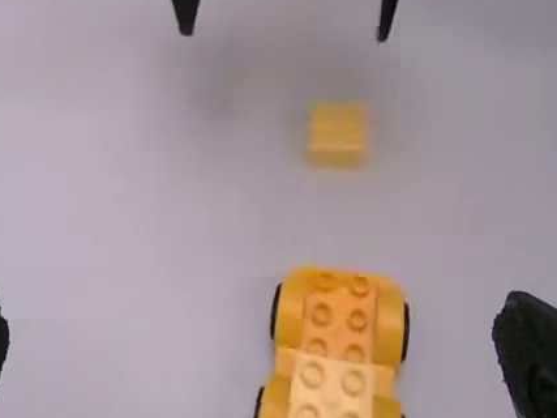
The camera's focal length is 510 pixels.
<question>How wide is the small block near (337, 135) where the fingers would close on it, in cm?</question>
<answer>3.6 cm</answer>
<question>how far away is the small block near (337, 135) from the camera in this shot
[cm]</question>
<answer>30.3 cm</answer>
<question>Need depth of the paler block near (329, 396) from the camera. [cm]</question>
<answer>19.5 cm</answer>
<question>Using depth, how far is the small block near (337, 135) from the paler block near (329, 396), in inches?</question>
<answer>5.9 in</answer>
